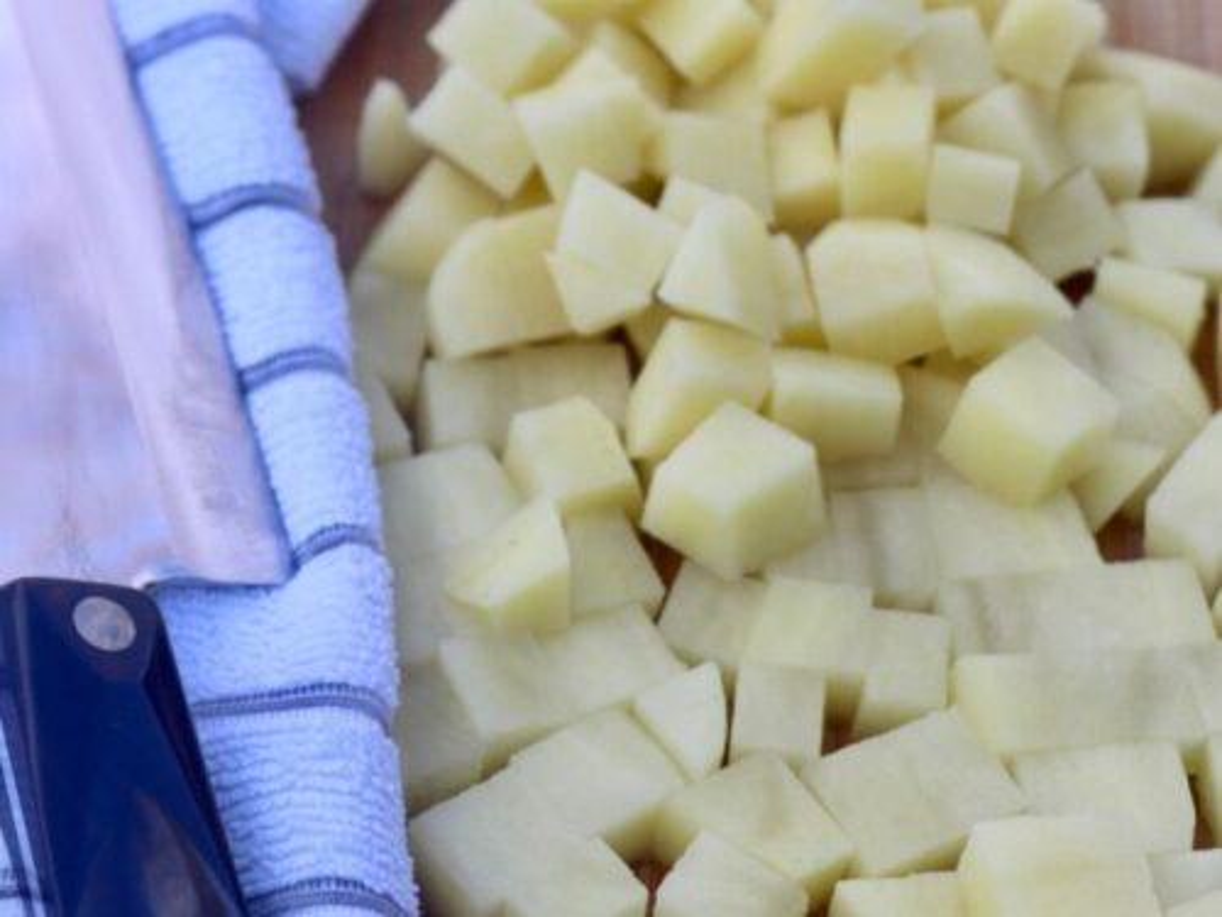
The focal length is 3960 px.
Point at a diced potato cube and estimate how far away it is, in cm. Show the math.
Position in the image: (912, 795)
Endpoints: (829, 810), (1013, 781)
Apparent size = sqrt((1013 - 829)^2 + (810 - 781)^2) = 186 px
Real size: about 1.9 cm
Depth = focal length * real size / apparent size = 3960 * 1.9 / 186 = 40.5 cm
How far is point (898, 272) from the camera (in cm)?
43.5
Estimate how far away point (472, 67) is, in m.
0.45
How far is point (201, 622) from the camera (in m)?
0.40
